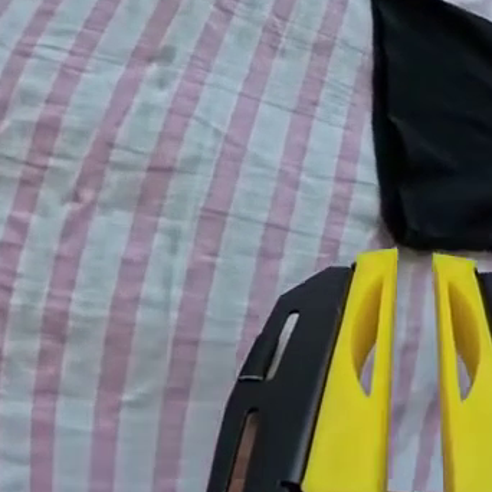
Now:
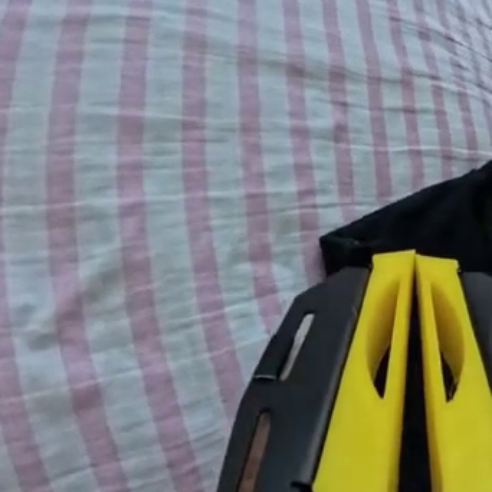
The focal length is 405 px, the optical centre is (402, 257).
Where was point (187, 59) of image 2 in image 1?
out of view
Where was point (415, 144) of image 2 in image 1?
out of view
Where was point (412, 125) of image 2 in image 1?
out of view
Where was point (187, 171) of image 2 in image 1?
out of view
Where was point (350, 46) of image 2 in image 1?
out of view
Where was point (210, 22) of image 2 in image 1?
out of view
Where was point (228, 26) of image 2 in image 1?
out of view
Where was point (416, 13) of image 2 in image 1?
out of view
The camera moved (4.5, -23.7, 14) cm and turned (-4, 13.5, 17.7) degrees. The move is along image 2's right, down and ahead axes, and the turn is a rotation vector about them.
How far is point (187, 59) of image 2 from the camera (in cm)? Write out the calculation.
Match in image 1: out of view, so can't triangulate
Depth ≈ 18.1 cm
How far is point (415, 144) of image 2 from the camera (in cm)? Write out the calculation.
Match in image 1: out of view, so can't triangulate
Depth ≈ 29.7 cm
